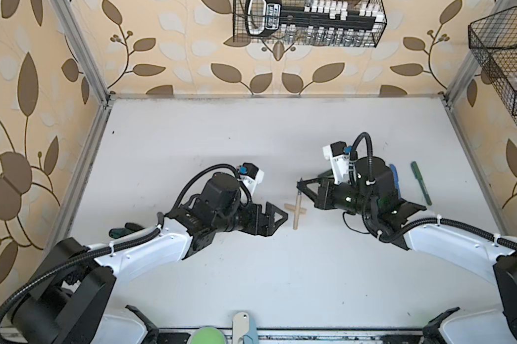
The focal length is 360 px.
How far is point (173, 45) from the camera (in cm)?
110.6
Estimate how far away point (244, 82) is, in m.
1.22
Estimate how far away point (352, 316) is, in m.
0.80
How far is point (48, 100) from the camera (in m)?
0.97
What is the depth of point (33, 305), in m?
0.45
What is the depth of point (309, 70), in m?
1.18
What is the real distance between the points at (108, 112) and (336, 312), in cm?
90.2
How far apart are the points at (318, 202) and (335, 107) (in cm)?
52.7
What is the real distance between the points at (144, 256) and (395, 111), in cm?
96.0
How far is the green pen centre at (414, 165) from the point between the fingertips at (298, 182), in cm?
40.5
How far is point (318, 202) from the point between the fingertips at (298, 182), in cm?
10.5
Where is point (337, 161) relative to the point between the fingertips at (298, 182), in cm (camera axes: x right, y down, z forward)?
7.7, -5.5, -6.3
